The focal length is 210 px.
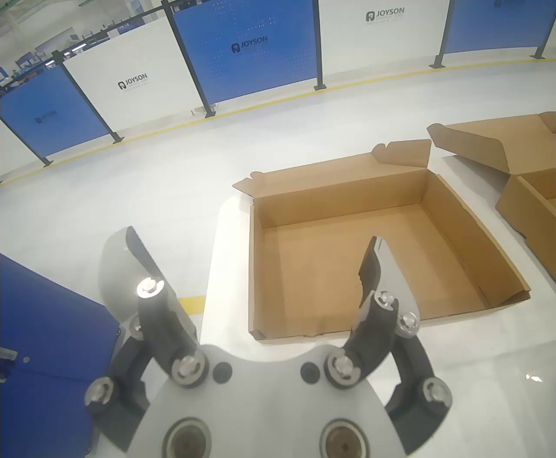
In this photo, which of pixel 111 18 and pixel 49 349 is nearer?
pixel 49 349

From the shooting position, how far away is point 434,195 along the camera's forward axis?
34.1 centimetres

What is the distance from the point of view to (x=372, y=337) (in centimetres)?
6.9

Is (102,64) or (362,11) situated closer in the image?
(362,11)

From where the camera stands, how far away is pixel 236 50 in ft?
7.535

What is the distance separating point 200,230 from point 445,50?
138.17 inches

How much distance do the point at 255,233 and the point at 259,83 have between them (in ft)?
9.588

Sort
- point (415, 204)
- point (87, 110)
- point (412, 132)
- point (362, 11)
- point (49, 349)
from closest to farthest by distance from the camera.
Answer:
point (415, 204), point (49, 349), point (412, 132), point (362, 11), point (87, 110)

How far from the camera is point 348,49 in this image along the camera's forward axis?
2.315 meters

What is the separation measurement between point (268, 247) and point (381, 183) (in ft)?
0.769

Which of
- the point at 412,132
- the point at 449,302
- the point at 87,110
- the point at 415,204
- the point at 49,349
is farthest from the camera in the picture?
the point at 87,110

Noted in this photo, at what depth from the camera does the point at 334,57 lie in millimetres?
2386

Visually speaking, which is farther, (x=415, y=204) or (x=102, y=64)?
(x=102, y=64)

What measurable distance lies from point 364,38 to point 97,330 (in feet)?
11.548

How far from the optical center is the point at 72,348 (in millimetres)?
834

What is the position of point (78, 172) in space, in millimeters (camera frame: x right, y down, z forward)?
(-2603, -764, 2712)

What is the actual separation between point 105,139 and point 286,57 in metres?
2.972

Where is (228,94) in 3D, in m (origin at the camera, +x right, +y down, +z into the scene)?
(-0.528, -1.771, 2.707)

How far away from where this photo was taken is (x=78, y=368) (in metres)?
0.843

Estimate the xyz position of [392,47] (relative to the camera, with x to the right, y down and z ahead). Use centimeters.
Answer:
(147.4, -213.7, 229.6)

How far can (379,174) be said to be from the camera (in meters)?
0.371

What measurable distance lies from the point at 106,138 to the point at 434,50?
473.6 cm

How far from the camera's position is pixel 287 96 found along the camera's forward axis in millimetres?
2723
